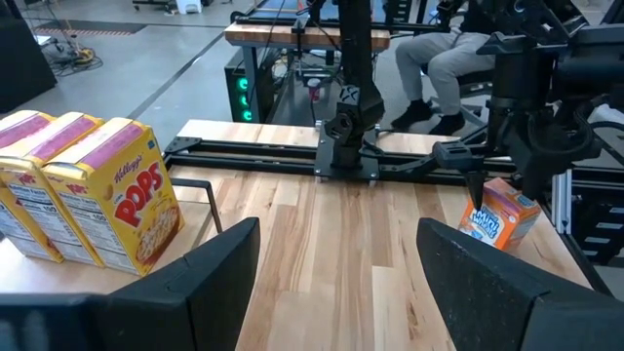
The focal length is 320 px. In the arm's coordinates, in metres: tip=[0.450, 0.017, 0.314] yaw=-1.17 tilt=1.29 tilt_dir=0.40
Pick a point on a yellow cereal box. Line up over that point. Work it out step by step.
Yellow cereal box: at (24, 156)
Going straight down, the gripper lands: below the image
Gap right in the image ≈ -0.219 m
Gap up in the image ≈ 0.114 m
Image right, in the arm's axes = (cos(yaw), sin(yaw)) = (cos(-1.17), sin(-1.17)) = (0.390, -0.921)
Image up, in the arm's axes = (-sin(yaw), cos(yaw)) = (0.921, 0.390)
Move = gap right × image right + gap up × image up = -0.219 × (0.390, -0.921) + 0.114 × (0.921, 0.390) = (0.020, 0.246) m
Target = tip + move = (0.450, 0.017) + (0.020, 0.246) = (0.470, 0.263) m
Distance to move = √(0.020² + 0.246²) = 0.247 m
Lined up before the move (within 0.02 m)? 0.247 ≥ 0.02, so no
